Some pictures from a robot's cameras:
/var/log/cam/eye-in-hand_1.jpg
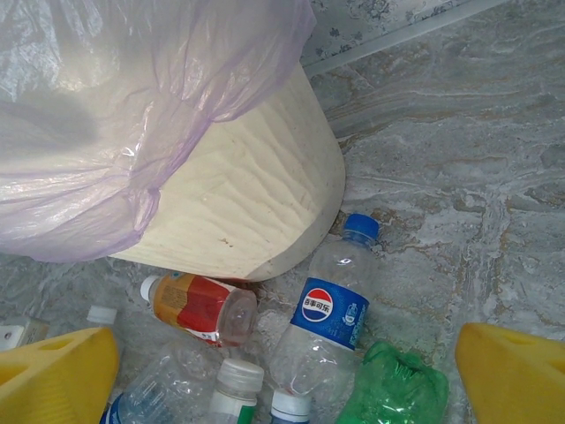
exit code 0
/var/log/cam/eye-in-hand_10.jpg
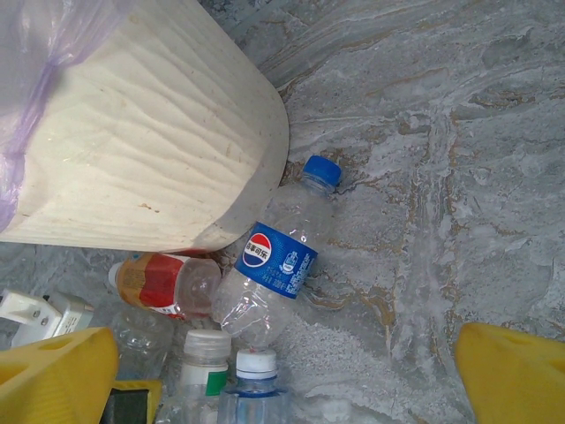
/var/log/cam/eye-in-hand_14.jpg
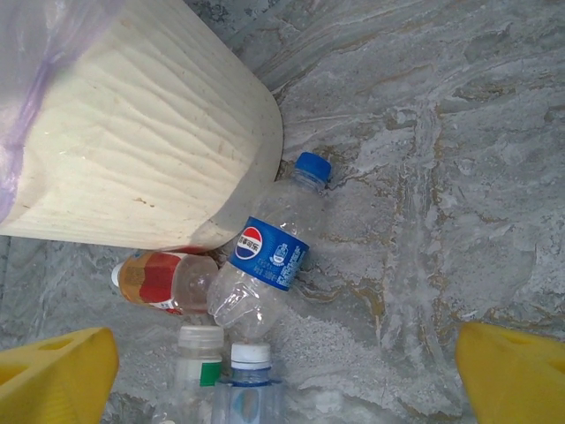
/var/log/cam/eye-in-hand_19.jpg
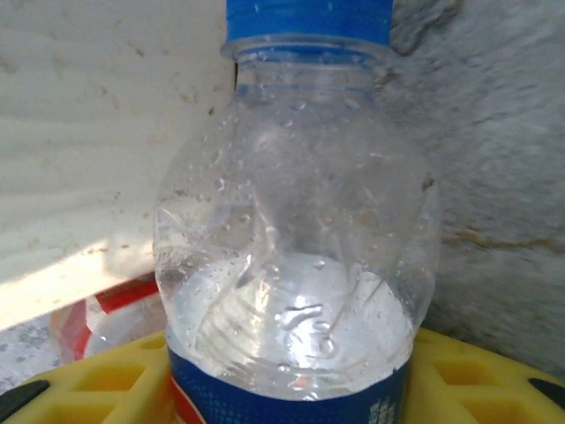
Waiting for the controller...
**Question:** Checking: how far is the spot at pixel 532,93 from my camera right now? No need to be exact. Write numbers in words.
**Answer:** seven centimetres

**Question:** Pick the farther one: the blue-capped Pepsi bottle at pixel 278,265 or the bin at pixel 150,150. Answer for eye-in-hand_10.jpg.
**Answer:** the blue-capped Pepsi bottle

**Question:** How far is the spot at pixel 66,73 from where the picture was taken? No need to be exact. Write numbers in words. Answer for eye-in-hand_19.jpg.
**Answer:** eight centimetres

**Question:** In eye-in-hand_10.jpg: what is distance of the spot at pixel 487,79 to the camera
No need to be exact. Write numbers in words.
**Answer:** twenty-six centimetres

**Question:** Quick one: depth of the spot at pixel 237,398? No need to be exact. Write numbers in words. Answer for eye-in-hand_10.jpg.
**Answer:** twenty-six centimetres

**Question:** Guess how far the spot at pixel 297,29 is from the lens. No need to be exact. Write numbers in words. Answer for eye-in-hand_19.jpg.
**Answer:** six centimetres

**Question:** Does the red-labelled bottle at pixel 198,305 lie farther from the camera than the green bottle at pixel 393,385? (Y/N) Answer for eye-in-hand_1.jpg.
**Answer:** Y

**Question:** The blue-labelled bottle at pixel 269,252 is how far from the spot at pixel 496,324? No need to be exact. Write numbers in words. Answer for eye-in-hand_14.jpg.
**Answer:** sixteen centimetres

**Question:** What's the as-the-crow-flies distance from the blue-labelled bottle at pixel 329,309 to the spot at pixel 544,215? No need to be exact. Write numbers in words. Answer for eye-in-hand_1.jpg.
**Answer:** nineteen centimetres

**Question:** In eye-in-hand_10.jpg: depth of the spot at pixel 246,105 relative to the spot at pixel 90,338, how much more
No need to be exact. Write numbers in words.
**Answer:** nineteen centimetres

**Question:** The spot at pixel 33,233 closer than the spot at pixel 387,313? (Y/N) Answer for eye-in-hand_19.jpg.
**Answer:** N

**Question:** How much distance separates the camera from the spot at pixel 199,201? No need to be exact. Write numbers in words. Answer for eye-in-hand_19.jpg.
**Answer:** seven centimetres

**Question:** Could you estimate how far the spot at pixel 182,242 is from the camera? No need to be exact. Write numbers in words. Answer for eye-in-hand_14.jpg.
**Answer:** thirty-two centimetres

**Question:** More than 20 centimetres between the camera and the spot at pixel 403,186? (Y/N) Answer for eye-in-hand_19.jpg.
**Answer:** N

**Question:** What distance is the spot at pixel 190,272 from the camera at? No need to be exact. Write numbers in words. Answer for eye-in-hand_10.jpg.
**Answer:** thirty-one centimetres

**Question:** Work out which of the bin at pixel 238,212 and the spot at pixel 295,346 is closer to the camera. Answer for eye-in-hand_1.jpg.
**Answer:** the bin at pixel 238,212

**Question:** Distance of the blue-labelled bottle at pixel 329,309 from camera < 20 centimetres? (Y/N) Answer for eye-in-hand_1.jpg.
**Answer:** N

